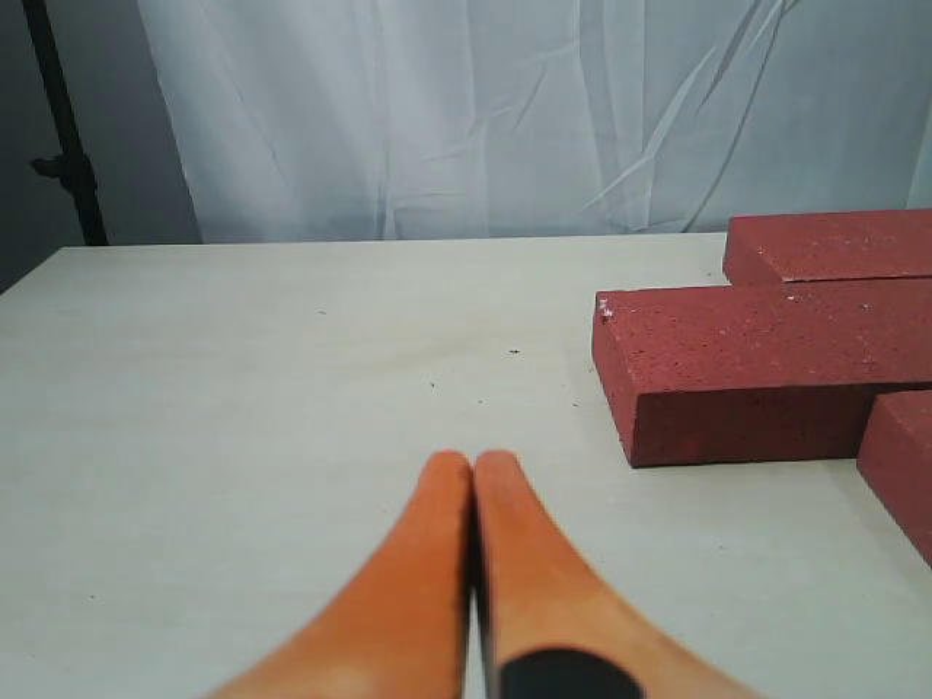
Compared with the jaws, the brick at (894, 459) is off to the right.
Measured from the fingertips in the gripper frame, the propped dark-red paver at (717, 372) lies 5.4 inches to the right, 3.7 inches down and 10.1 inches forward.
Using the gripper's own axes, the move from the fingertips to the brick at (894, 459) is 8.4 inches to the right, 4.8 inches down and 8.4 inches forward.
